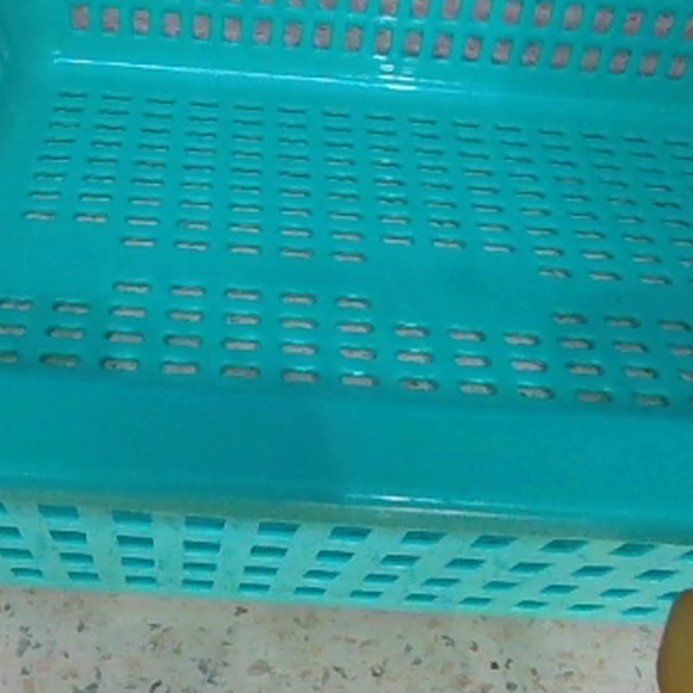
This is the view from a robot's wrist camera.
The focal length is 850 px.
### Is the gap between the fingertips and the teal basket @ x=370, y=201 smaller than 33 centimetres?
Yes.

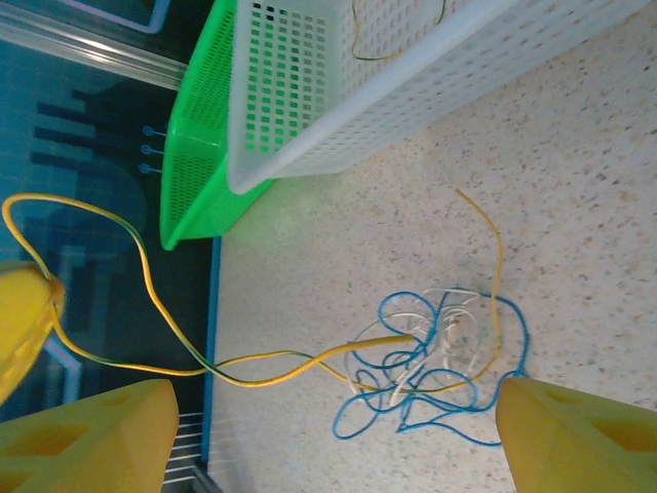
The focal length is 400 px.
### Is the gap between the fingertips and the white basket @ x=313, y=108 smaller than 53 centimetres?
Yes.

